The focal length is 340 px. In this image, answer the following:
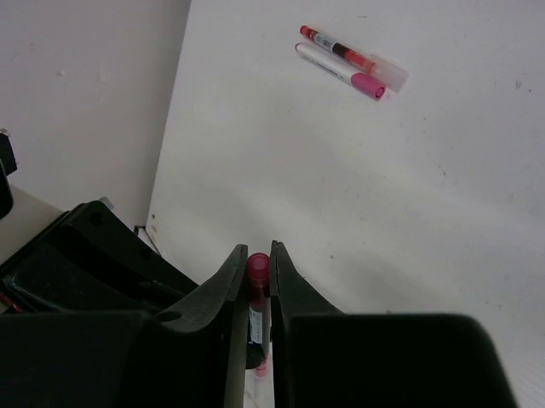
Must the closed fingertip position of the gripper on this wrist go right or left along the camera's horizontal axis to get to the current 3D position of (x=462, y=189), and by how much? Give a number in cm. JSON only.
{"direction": "right", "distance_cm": 13.2}

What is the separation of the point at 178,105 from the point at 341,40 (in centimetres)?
36.1

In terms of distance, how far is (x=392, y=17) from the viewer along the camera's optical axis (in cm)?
26.9

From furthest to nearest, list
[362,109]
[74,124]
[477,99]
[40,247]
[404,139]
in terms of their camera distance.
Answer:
[74,124] → [362,109] → [404,139] → [477,99] → [40,247]

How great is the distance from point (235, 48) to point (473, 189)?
355 mm

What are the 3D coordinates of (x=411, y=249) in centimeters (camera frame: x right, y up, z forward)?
(10.3, -3.2, 25.2)

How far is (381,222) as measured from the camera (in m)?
0.272

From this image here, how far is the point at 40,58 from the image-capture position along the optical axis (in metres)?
0.530

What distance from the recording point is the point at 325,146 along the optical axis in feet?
1.053

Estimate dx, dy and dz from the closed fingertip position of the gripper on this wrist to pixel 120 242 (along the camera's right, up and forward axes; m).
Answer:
(-0.077, 0.000, 0.031)

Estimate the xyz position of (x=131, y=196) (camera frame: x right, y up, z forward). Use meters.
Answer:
(-0.299, 0.020, 0.704)

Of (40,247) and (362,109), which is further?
(362,109)

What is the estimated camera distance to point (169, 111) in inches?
24.15

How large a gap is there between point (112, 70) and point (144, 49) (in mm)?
69

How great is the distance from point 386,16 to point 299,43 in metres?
0.102

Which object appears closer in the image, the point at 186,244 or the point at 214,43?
the point at 214,43

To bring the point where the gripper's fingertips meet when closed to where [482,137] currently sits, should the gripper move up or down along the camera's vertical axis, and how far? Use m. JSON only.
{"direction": "up", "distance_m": 0.064}

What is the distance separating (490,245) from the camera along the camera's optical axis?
0.211m

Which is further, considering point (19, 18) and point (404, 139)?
point (19, 18)

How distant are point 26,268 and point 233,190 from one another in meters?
0.301

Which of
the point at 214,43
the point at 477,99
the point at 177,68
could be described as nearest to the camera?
the point at 477,99

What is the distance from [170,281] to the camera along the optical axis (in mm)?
179

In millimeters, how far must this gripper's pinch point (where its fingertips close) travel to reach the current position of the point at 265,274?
40

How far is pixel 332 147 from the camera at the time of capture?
0.314 m

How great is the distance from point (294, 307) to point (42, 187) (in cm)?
67.5

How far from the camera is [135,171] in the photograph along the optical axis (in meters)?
0.688

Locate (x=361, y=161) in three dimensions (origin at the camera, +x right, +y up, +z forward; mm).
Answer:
(75, 39, 289)
